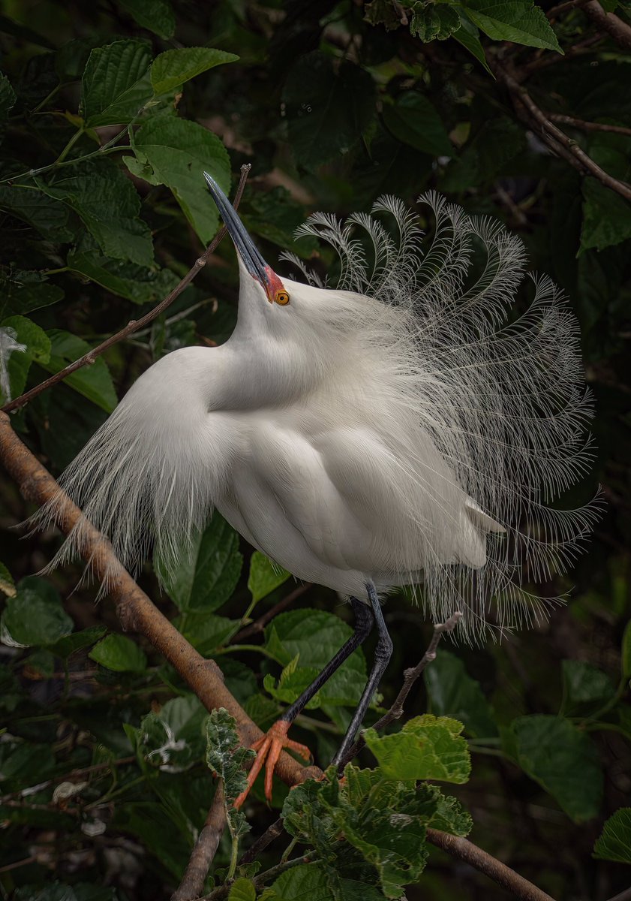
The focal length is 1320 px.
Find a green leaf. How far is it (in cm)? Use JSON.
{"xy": [228, 765], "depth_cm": 89.5}
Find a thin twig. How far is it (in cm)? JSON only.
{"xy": [408, 684], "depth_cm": 84.7}
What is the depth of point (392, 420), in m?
1.091
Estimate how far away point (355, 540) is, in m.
1.102
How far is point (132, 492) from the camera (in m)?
1.111
